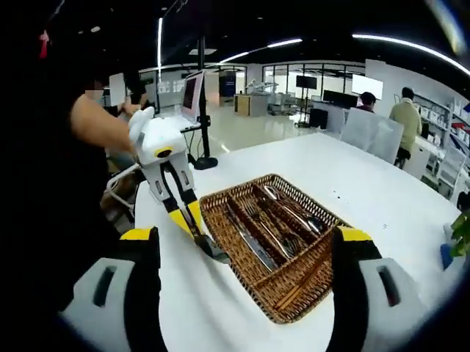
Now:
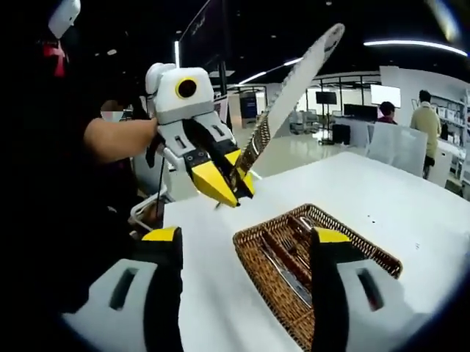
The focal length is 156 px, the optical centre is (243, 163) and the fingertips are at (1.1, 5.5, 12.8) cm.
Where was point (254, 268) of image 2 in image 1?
[218, 231]
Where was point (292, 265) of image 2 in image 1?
[254, 230]
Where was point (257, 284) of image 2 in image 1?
[220, 245]
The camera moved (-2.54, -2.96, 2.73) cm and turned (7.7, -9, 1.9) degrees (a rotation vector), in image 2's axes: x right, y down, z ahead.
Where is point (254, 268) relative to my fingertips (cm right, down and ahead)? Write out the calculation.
Same point in image 1: (218, 231)
Lens distortion: too large to triangulate
Estimated depth ≈ 29.7 cm
Right of the camera ≈ 2.6 cm
Down from the camera ≈ 23.9 cm
From the fingertips = (right, down, depth) - fingertips = (2.6, 23.9, 29.7) - (1.1, 5.5, 12.8) = (1.5, 18.4, 16.9) cm
Between the fingers? no
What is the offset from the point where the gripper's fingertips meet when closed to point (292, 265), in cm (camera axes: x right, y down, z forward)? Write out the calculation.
Same point in image 1: (254, 230)
Lens distortion: too large to triangulate
Estimated depth ≈ 26.5 cm
Right of the camera ≈ 10.5 cm
Down from the camera ≈ 21.6 cm
From the fingertips = (right, down, depth) - fingertips = (10.5, 21.6, 26.5) - (1.1, 5.5, 12.8) = (9.4, 16.1, 13.7) cm
Between the fingers? no
